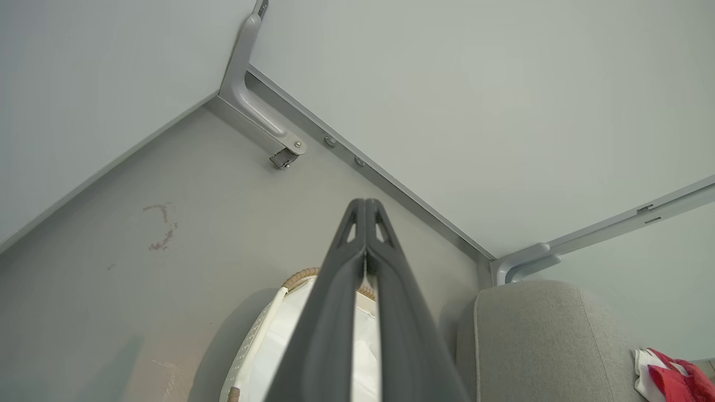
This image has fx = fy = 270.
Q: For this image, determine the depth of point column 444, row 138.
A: The camera is 63.9 cm from point column 444, row 138.
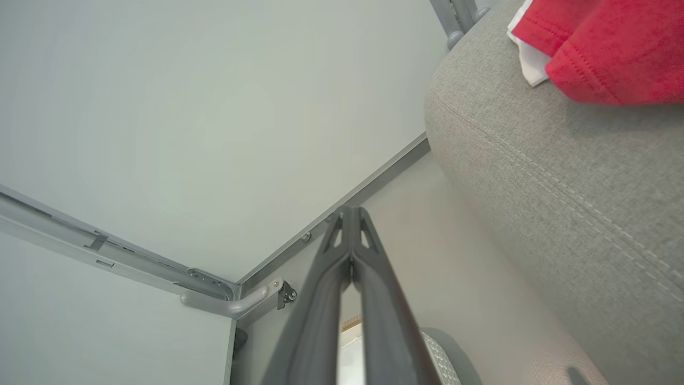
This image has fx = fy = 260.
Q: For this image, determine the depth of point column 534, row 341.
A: The camera is 37.7 cm from point column 534, row 341.
